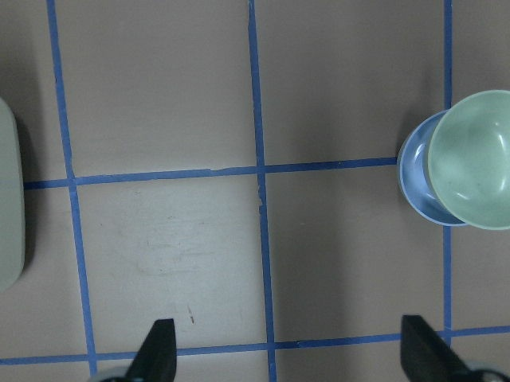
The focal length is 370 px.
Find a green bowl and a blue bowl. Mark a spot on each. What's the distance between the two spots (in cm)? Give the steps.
Green bowl: at (468, 151), depth ≈ 45.7 cm
Blue bowl: at (415, 187), depth ≈ 44.7 cm
Difference across the image ≈ 8.3 cm
Depth difference = 45.7 - 44.7 = 1.0 cm
Straight-line distance = sqrt(difference across the image^2 + depth difference^2) = sqrt(8.3^2 + 1.0^2) = 8.4 cm
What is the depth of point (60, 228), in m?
0.48
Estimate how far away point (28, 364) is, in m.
0.50
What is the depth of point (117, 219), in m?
0.48
